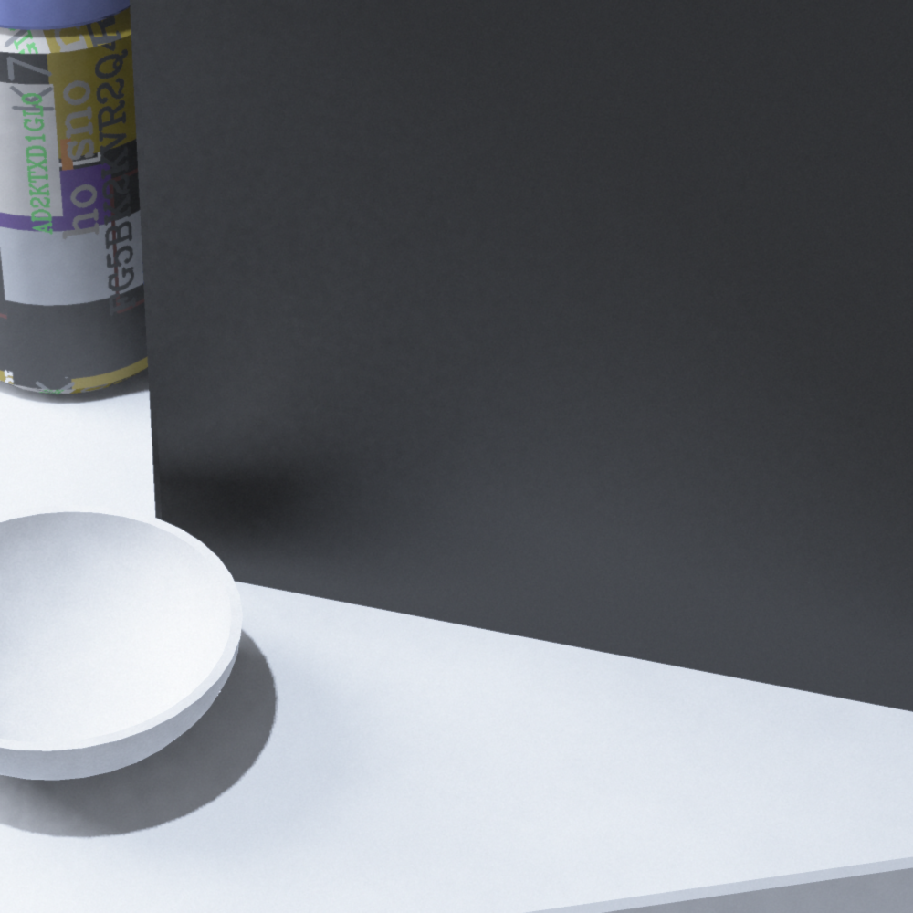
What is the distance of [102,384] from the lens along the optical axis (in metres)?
0.729

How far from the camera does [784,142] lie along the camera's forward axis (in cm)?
53.6

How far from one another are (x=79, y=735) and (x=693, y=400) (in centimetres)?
18.8

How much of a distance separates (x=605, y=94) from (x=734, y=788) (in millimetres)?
194

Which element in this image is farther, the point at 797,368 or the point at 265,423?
the point at 265,423

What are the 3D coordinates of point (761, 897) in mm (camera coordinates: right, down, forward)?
(80, 115, 583)

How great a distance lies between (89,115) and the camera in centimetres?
66.8

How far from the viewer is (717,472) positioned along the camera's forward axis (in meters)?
0.599

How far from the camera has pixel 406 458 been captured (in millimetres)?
621

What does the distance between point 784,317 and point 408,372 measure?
0.104 meters

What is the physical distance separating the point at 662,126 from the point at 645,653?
0.560 feet

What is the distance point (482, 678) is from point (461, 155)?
159mm

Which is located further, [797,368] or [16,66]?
[16,66]

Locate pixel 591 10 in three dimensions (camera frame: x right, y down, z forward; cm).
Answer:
(3.2, -10.5, 52.7)

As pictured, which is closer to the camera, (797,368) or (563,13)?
(563,13)

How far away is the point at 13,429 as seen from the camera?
0.717 metres

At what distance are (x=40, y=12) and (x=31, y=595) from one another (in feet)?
0.552

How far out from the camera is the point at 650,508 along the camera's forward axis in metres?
0.612

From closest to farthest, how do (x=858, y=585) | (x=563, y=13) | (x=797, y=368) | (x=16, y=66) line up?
(x=563, y=13), (x=797, y=368), (x=858, y=585), (x=16, y=66)

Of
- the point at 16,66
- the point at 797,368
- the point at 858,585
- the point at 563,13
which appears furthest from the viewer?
the point at 16,66

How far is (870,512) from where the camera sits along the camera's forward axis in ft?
1.952

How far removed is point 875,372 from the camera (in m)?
0.568

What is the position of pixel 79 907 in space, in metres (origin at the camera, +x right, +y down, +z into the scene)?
(-0.095, 0.114, 0.564)
